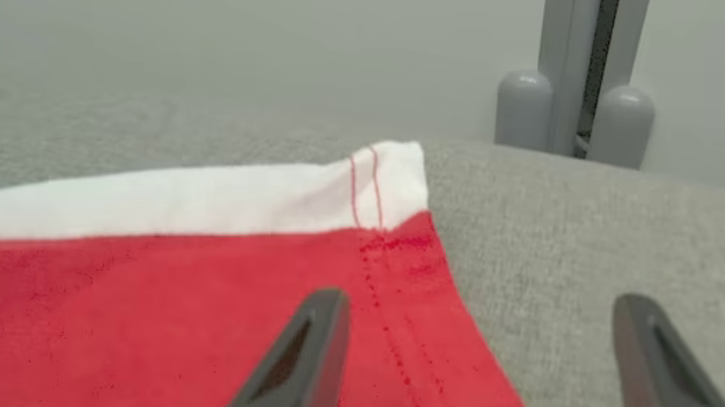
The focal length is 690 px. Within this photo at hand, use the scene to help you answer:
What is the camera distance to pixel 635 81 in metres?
0.434

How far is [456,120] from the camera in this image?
1.639 feet

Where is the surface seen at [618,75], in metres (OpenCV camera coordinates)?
(0.166, -0.085, 0.435)

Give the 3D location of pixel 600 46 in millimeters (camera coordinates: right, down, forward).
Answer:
(153, -103, 436)

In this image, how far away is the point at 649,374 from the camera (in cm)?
8.4

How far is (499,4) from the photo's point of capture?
17.43 inches

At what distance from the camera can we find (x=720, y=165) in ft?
1.435

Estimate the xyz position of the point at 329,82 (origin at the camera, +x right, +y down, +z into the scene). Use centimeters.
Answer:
(-2.2, -8.7, 52.3)

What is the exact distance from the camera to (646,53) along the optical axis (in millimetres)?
420

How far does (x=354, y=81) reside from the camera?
515 millimetres

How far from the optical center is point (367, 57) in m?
0.500

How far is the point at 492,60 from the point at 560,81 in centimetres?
4.8

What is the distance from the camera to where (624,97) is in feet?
1.434
